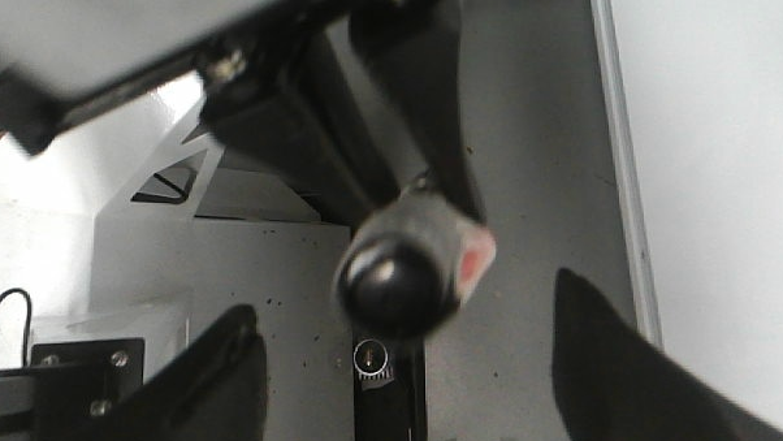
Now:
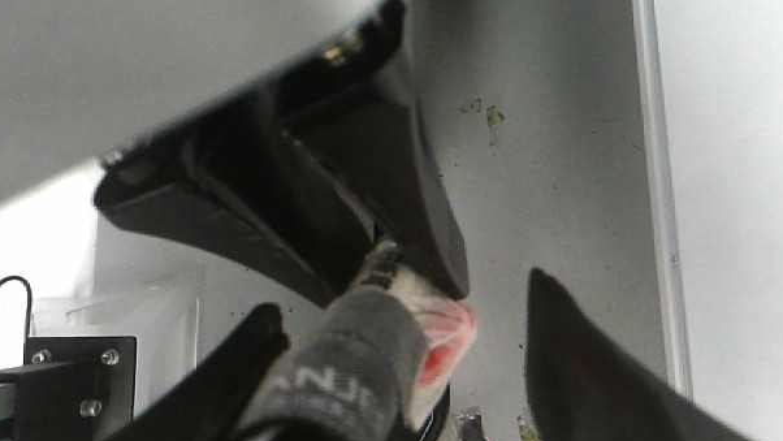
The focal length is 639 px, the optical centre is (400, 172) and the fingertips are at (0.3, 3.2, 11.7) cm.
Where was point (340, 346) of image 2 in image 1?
[413, 213]
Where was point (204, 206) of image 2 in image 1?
[290, 125]
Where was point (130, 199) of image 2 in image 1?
[237, 114]
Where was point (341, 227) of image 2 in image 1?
[380, 168]
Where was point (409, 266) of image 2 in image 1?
[441, 192]
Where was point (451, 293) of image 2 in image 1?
[475, 217]
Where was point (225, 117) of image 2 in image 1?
[311, 46]
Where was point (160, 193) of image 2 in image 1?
[261, 110]
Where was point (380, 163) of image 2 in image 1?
[431, 93]
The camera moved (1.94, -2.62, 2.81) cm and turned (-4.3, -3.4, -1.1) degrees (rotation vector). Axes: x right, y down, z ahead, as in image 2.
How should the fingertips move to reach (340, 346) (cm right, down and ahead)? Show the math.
Same point in image 1: (413, 213)
Lens distortion: small
Without the rotation = (413, 213) rotated by (4.3, 3.4, 1.1) degrees = (451, 166)
Disparity in y = 166 - 346 = -180 px
Pixels from centre = 166 - 172 = -6 px
Depth = (focal length * move down - pixels from centre * move ahead) / disparity = (639 * (-2.62) - (-6) * 2.81) / (-180) = (-1674.18 - (-16.86)) / (-180) = -1657.32 / (-180) = 9.2 cm
Right of the camera = (x - centre x) * depth / focal length = (340 - 400) * 9.2 / 639 = -0.9 cm
Down from the camera = (y - centre y) * depth / focal length = (346 - 172) * 9.2 / 639 = 2.5 cm
Offset = (right, down, depth) - fingertips = (-0.9, 2.5, 9.2) - (0.3, 3.2, 11.7) = (-1.2, -0.7, -2.5) cm
Between the fingers? maybe
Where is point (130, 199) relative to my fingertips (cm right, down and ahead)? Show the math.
Same point in image 1: (237, 114)
Lens distortion: small
Without the rotation = (237, 114) rotated by (4.3, 3.4, 1.1) degrees = (277, 64)
Disparity in x = 277 - 130 = 147 px
Pixels from centre = 277 - 400 = -123 px
Depth = (focal length * move right - pixels from centre * move ahead) / disparity = (639 * 1.94 - (-123) * 2.81) / 147 = (1239.66 - (-345.63)) / 147 = 1585.29 / 147 = 10.8 cm
Right of the camera = (x - centre x) * depth / focal length = (130 - 400) * 10.8 / 639 = -4.6 cm
Down from the camera = (y - centre y) * depth / focal length = (199 - 172) * 10.8 / 639 = 0.5 cm
Offset = (right, down, depth) - fingertips = (-4.6, 0.5, 10.8) - (0.3, 3.2, 11.7) = (-4.9, -2.7, -0.9) cm
Between the fingers? no
